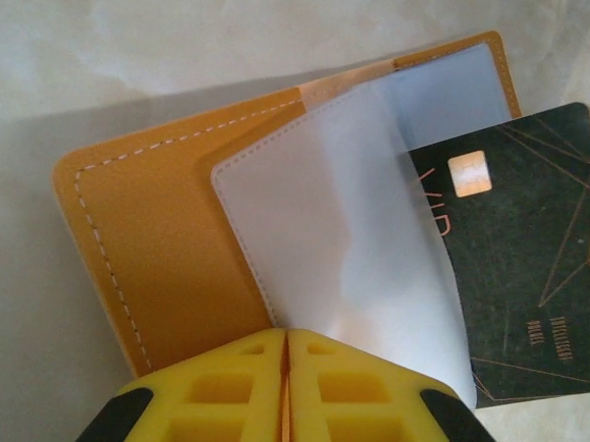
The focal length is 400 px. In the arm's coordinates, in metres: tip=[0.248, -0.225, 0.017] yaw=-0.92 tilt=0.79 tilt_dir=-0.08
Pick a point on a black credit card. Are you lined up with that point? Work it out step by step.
Black credit card: pixel (523, 260)
Going straight down, the gripper lands at: (271, 342)
Gap right in the picture: about 0.057 m
Gap up in the picture: about 0.021 m
Picture right, in the arm's axes = (cos(yaw), sin(yaw)) = (cos(-0.92), sin(-0.92)) = (0.606, -0.796)
Picture up, in the arm's axes = (-sin(yaw), cos(yaw)) = (0.796, 0.606)
Move = gap right * picture right + gap up * picture up = 0.057 * (0.606, -0.796) + 0.021 * (0.796, 0.606) = (0.051, -0.033) m
Target = tip + move = (0.248, -0.225) + (0.051, -0.033) = (0.299, -0.258) m
Length of the move = sqrt(0.051^2 + (-0.033)^2) = 0.061 m
Lined up (within 0.02 m)? 0.061 >= 0.02, so no
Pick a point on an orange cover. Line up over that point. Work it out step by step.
Orange cover: pixel (156, 250)
Going straight down, the gripper lands at: (271, 342)
Gap right in the picture: about -0.031 m
Gap up in the picture: about 0.024 m
Picture right, in the arm's axes = (cos(yaw), sin(yaw)) = (cos(-0.92), sin(-0.92)) = (0.606, -0.796)
Picture up, in the arm's axes = (-sin(yaw), cos(yaw)) = (0.796, 0.606)
Move = gap right * picture right + gap up * picture up = -0.031 * (0.606, -0.796) + 0.024 * (0.796, 0.606) = (0.000, 0.039) m
Target = tip + move = (0.248, -0.225) + (0.000, 0.039) = (0.248, -0.186) m
Length of the move = sqrt(0.000^2 + 0.039^2) = 0.039 m
Lined up before moving (within 0.02 m)? 0.039 >= 0.02, so no
